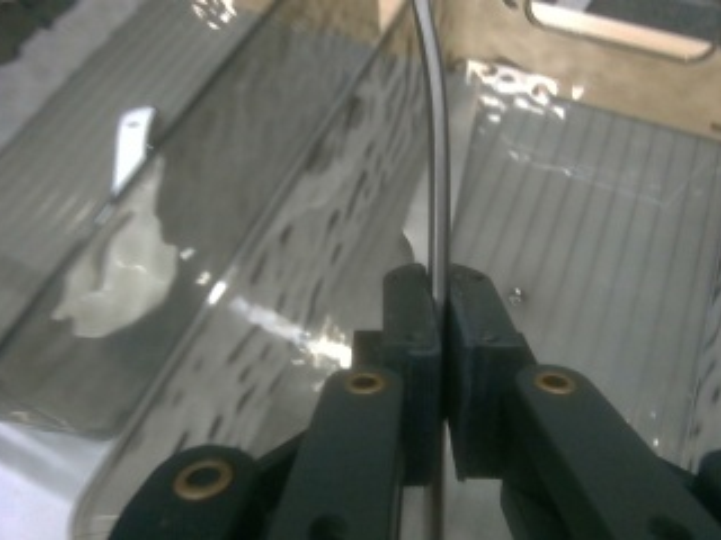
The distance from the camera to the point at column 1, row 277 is 23 cm.
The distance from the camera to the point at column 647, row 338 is 19 cm.
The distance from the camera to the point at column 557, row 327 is 20 cm.
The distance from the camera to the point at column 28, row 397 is 15 cm.
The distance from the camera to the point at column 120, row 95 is 28 cm.
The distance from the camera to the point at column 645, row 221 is 21 cm.
